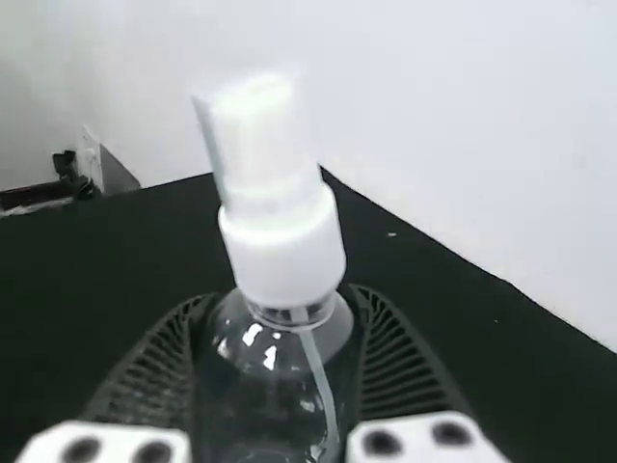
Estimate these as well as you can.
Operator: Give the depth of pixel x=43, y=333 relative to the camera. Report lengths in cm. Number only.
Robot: 27.8
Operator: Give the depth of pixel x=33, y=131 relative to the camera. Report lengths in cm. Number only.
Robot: 141.2
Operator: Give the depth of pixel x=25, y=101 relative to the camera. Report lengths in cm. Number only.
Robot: 135.3
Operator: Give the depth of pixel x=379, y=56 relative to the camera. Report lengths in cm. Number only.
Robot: 43.9
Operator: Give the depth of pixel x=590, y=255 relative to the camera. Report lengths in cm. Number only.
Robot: 35.4
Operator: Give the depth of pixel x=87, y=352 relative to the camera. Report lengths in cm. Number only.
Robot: 26.9
